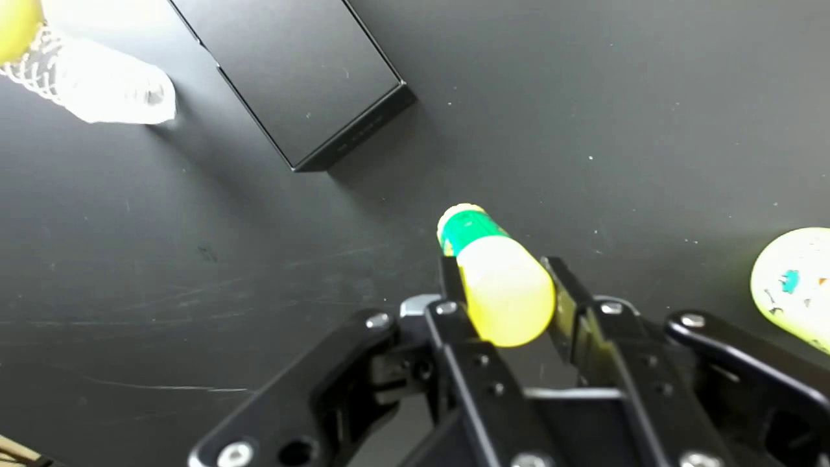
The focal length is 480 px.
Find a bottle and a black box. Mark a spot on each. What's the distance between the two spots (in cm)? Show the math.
Bottle: pixel (111, 88), depth ≈ 35.4 cm
Black box: pixel (309, 73), depth ≈ 32.2 cm
Difference across the image ≈ 15.5 cm
Depth difference = 35.4 - 32.2 = 3.2 cm
Total distance = √(difference across the image² + depth difference²) = √(15.5² + 3.2²) = 15.8 cm
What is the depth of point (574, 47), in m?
0.370
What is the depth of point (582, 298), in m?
0.136
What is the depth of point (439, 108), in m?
0.391
